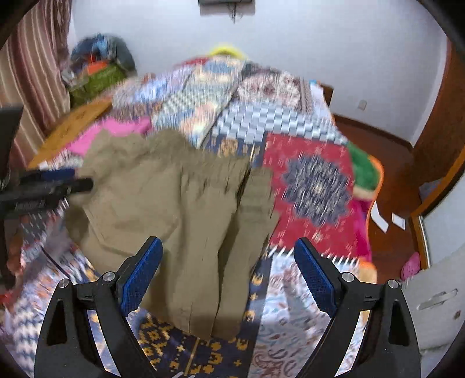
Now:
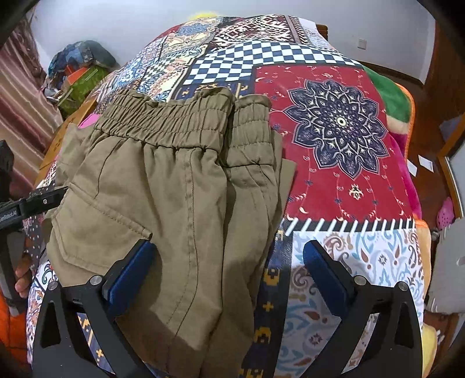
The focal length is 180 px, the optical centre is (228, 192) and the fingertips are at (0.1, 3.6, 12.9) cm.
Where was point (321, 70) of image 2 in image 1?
[314, 146]
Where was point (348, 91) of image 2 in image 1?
[329, 166]
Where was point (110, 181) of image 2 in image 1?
[150, 193]
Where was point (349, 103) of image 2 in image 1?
[327, 175]
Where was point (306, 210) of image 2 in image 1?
[283, 241]
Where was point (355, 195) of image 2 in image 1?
[316, 238]
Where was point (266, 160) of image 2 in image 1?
[265, 208]
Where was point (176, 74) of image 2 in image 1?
[206, 120]
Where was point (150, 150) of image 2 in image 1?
[187, 180]
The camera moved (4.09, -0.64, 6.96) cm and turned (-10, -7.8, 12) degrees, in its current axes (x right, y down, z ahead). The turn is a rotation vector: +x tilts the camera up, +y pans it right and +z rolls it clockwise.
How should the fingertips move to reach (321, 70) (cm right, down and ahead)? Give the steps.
Match in image 1: (314, 146)
Lens distortion: too large to triangulate
Depth by eye ≈ 15.7 cm
Right of the camera ≈ 11.3 cm
Down from the camera ≈ -14.7 cm
From the fingertips = (right, down, depth) - fingertips = (11.3, -14.7, 15.7) - (0.1, 3.6, 12.9) = (11.2, -18.3, 2.8) cm
If I closed now, would that point be between the fingertips? no
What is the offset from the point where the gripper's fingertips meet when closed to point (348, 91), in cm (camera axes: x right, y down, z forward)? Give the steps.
Match in image 1: (329, 166)
Lens distortion: too large to triangulate
Depth by eye ≈ 14.0 cm
Right of the camera ≈ 13.2 cm
Down from the camera ≈ -11.0 cm
From the fingertips = (right, down, depth) - fingertips = (13.2, -11.0, 14.0) - (0.1, 3.6, 12.9) = (13.1, -14.6, 1.1) cm
If I closed now, would that point be between the fingertips? no
